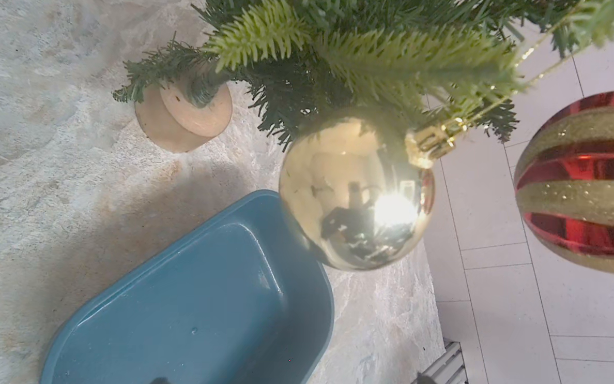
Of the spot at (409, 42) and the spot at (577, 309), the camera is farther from the spot at (577, 309).
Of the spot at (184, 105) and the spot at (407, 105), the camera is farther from the spot at (184, 105).
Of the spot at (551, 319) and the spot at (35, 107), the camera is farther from the spot at (551, 319).
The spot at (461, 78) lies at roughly 93mm from the camera.
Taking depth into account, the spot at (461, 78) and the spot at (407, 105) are 24mm apart.
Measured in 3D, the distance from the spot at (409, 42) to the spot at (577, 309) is 732mm.
